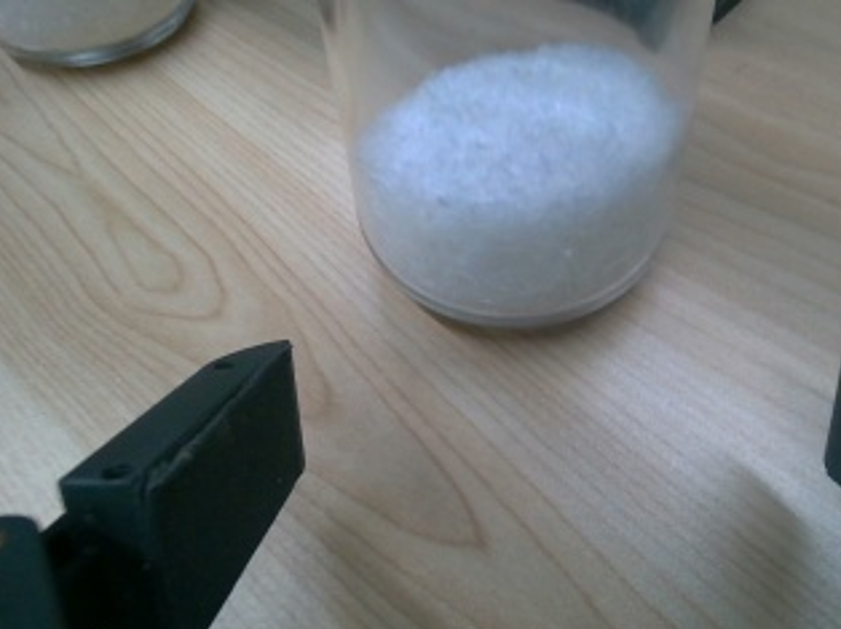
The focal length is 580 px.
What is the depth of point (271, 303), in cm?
15.4
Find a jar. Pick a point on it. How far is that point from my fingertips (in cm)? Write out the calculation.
Where the fingertips would meet: at (551, 366), depth ≈ 11.2 cm
Jar: at (520, 100), depth ≈ 11.2 cm
Forward = object depth - fingertip depth = 11.2 - 11.2 = 0.0 cm
Right of the fingertips ≈ -0.6 cm
Down from the fingertips ≈ -5.1 cm
Distance = sqrt(forward^2 + right^2 + down^2) = sqrt(0.0^2 + (-0.6)^2 + (-5.1)^2) = 5.1 cm
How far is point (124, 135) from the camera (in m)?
0.191
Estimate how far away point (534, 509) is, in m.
0.126
